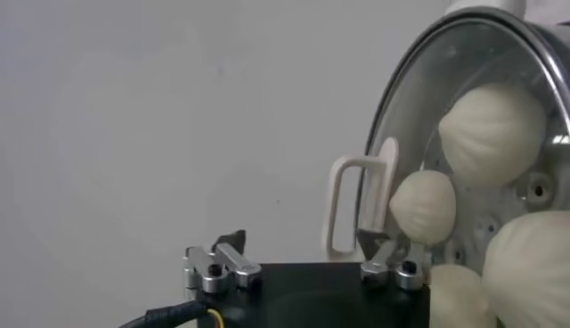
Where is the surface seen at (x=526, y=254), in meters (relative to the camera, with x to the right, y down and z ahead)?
(0.123, 0.045, 0.149)

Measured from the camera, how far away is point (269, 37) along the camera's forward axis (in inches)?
20.60

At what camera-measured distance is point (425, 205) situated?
0.286m

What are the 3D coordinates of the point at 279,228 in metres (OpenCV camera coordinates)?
(-0.016, 0.117, 0.556)

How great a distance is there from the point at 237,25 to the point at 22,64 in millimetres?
387

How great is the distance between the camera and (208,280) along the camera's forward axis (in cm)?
14.7

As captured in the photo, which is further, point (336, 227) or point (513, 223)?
point (336, 227)

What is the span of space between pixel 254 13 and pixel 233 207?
0.352m

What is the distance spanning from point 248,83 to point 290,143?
0.433ft

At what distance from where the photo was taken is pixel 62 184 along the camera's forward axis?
1.763ft

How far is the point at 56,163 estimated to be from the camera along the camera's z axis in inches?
21.01

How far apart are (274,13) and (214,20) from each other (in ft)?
0.356

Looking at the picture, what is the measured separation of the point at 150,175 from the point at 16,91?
277mm

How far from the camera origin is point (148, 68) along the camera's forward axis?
0.522m

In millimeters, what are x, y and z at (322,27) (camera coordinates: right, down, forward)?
(63, -250, 524)

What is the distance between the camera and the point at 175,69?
1.720ft

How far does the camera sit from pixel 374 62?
53.1 centimetres

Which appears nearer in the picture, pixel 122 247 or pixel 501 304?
pixel 501 304

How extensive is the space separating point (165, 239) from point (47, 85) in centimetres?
34.8

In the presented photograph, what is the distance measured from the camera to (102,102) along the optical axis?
0.526m

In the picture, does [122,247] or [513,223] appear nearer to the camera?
[513,223]
